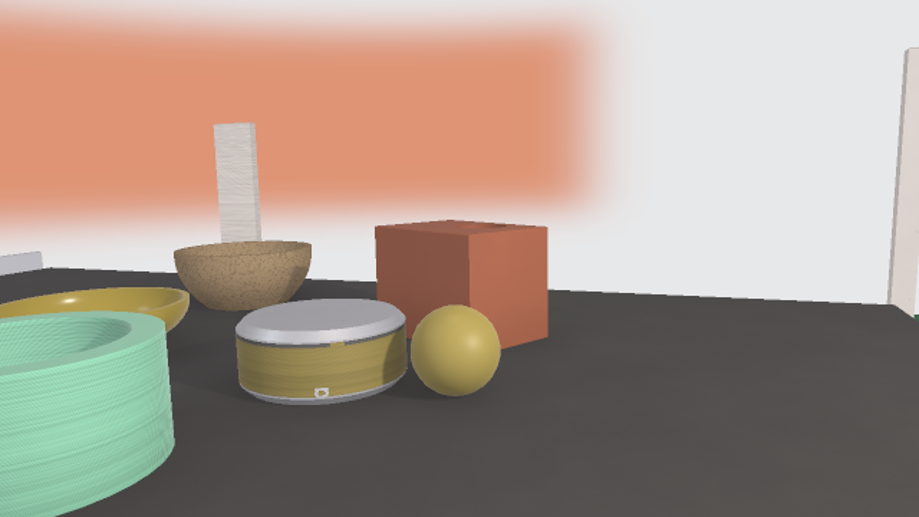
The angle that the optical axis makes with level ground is 8 deg.
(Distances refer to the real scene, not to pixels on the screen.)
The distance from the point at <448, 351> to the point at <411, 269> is 0.127 m.
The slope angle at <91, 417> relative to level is 90 deg.
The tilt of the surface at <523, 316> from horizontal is 90 deg.
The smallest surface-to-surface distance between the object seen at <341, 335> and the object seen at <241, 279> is 0.138 m.
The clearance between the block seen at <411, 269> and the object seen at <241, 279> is 0.105 m.
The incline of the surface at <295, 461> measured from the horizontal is 0 deg.
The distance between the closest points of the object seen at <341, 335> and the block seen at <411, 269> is 0.038 m.
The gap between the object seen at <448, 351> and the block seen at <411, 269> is 0.040 m.
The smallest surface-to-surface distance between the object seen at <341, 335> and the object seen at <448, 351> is 0.009 m.
